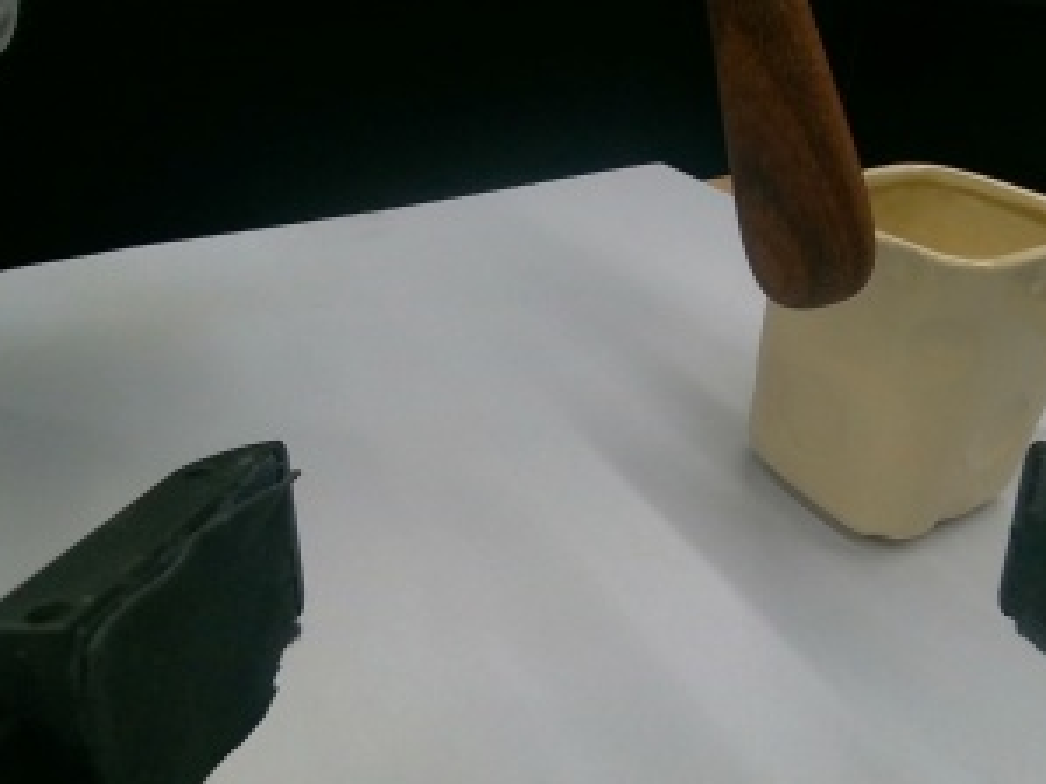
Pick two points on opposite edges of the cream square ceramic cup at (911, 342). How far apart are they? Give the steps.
Actual size ~ 13.2 cm
Edges: (837, 519), (982, 177)
Size in pixels = sqrt((982 - 837)**2 + (519 - 177)**2) = 371 px
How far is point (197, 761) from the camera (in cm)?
6.9
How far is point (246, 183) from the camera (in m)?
0.73
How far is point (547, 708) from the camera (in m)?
0.22
